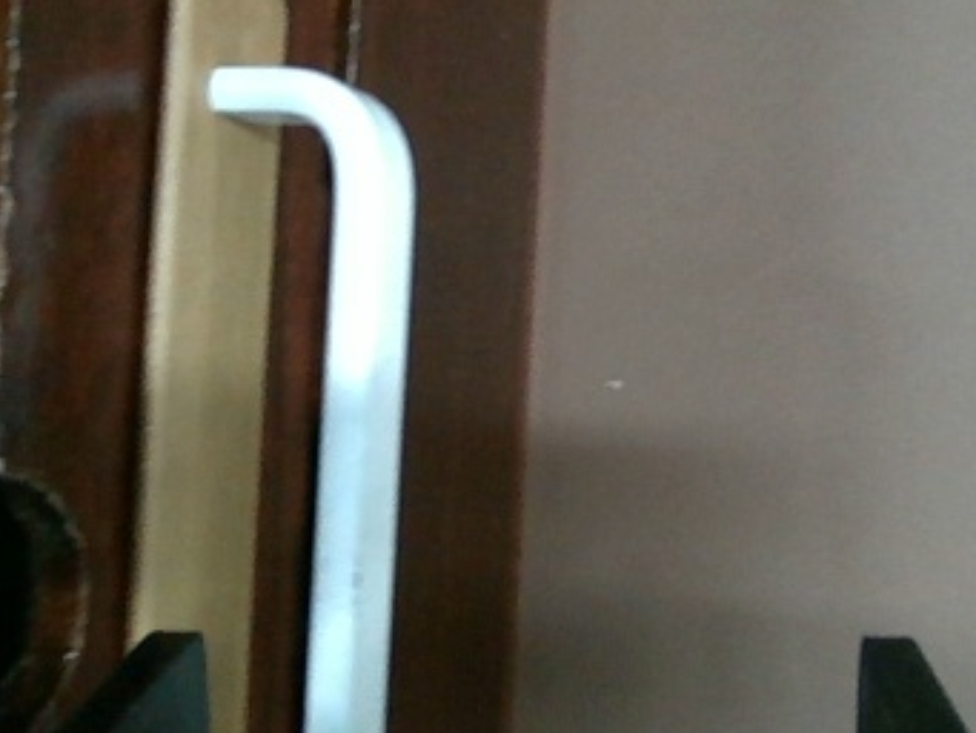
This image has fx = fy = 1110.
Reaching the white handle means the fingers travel 3 centimeters to the left, 8 centimeters up and 2 centimeters forward.
